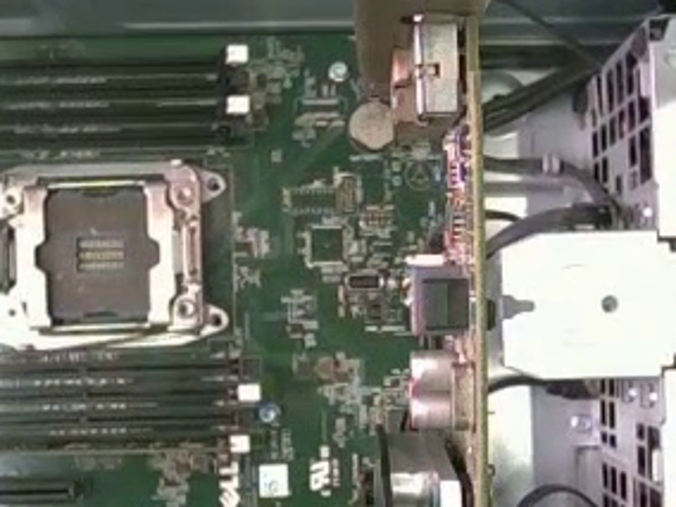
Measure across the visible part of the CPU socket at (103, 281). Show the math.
True size ≈ 7.4 cm
Opposite edges: (100, 165), (106, 346)
Size in pixels = √((106 − 100)² + (346 − 165)²) = 181 px
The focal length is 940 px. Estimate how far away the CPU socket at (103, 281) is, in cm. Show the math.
Depth = focal length × true size ÷ size in pixels = 940 × 7.4 ÷ 181 = 38.4 cm
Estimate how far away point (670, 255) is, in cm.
31.2
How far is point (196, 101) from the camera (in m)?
0.385
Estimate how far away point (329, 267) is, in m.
0.390
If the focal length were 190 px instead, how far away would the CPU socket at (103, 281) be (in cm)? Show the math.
Depth = focal length × true size ÷ size in pixels = 190 × 7.4 ÷ 181 = 7.8 cm
